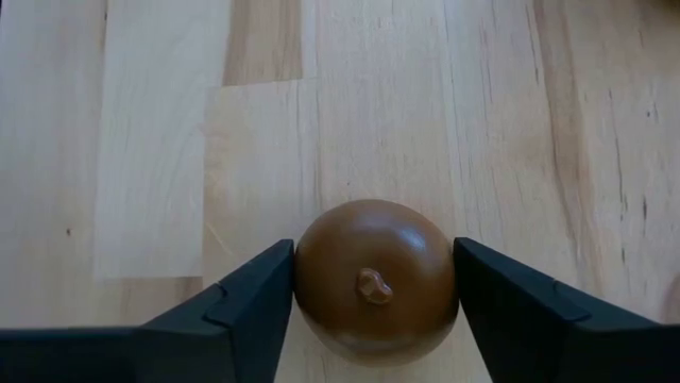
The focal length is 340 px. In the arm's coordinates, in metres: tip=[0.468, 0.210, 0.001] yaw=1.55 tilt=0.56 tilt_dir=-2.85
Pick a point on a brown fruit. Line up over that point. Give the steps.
Brown fruit: at (376, 296)
Spot straight below the gripper: (379, 249)
Offset right in the picture ≈ 0.002 m
Offset up in the picture ≈ -0.011 m
Picture right, in the arm's axes = (cos(yaw), sin(yaw)) = (cos(1.55), sin(1.55)) = (0.021, 1.000)
Picture up, in the arm's axes = (-sin(yaw), cos(yaw)) = (-1.000, 0.021)
Move = offset right · picture right + offset up · picture up = 0.002 · (0.021, 1.000) + (-0.011) · (-1.000, 0.021) = (0.011, 0.002) m
Target = tip + move = (0.468, 0.210) + (0.011, 0.002) = (0.479, 0.212) m
Distance to move = √(0.011² + 0.002²) = 0.011 m
Lined up before moving (within 0.02 m)? 0.011 < 0.02, so yes
